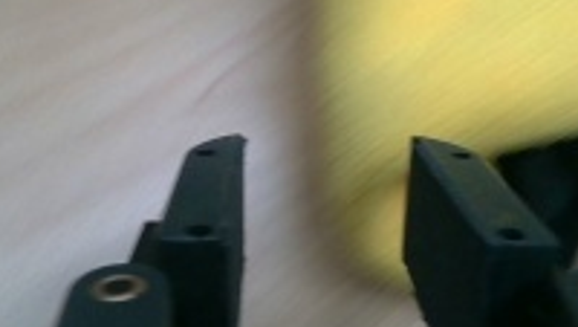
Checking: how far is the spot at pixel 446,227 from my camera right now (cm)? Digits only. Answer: 8.8
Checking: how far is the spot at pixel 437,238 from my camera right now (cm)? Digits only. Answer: 9.1
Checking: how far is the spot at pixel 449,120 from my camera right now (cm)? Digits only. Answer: 15.9
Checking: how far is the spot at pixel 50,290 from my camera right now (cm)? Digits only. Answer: 14.8
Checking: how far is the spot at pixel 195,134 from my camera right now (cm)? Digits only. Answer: 17.8
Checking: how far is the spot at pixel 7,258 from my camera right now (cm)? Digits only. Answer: 14.9
